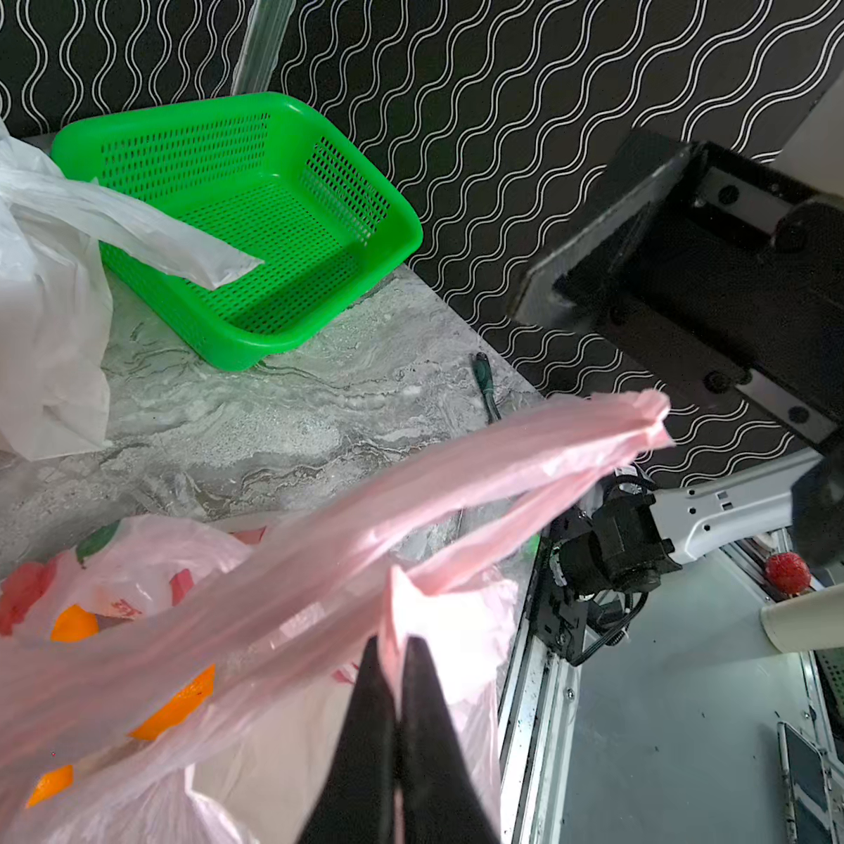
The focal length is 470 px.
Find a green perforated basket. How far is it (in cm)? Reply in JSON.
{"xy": [244, 165], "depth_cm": 63.0}
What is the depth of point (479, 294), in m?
0.79
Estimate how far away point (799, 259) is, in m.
0.14
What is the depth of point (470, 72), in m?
0.63
